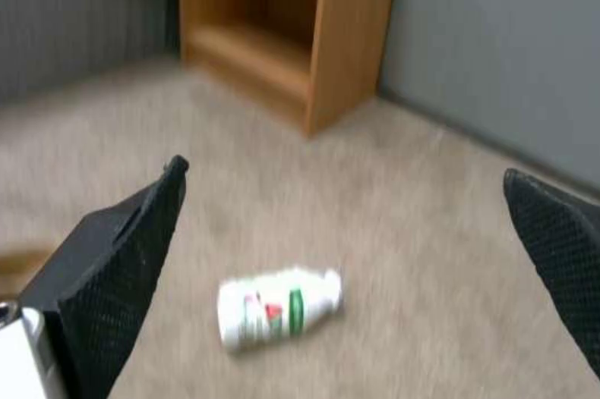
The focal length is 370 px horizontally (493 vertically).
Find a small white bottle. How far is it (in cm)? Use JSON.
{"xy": [269, 306], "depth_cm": 37.6}
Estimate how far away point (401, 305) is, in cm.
45.6
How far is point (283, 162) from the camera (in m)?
0.648
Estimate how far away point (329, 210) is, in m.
0.570
